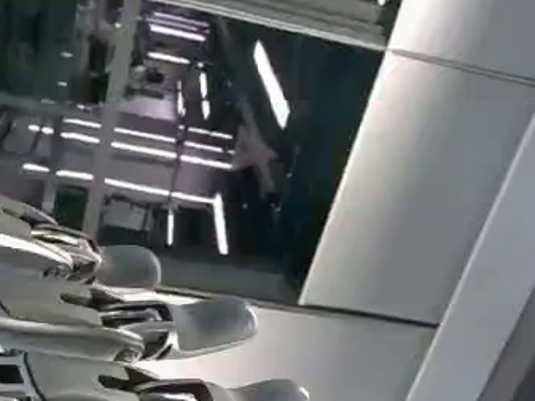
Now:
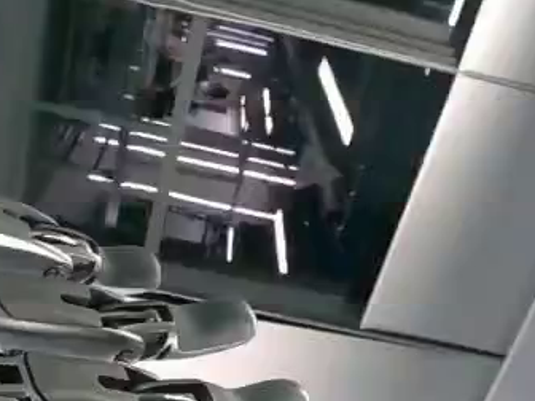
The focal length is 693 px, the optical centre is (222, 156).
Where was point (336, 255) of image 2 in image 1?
[274, 235]
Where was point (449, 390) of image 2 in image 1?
[385, 362]
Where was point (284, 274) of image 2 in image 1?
[224, 255]
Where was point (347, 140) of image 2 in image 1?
[283, 122]
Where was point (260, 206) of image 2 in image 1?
[198, 190]
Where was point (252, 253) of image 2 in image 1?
[192, 237]
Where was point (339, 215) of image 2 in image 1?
[277, 196]
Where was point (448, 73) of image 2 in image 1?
[378, 52]
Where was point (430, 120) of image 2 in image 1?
[362, 98]
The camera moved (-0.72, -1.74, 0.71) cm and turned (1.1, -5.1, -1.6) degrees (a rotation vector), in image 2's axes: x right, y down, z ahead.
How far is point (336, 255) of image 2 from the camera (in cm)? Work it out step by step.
Match in image 1: (274, 235)
Lens distortion: small
Corrected for the turn = (274, 235) rotated by (-1.1, 5.1, 1.6) degrees = (334, 252)
Disparity in y = 252 − 255 = -3 px, too small to triangulate
Estimated depth ≈ 278.8 cm
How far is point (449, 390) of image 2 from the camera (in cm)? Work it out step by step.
Match in image 1: (385, 362)
Lens distortion: small
Corrected for the turn = (385, 362) rotated by (-1.1, 5.1, 1.6) degrees = (447, 387)
Disparity in y = 387 − 390 = -3 px, too small to triangulate
Estimated depth ≈ 293.1 cm
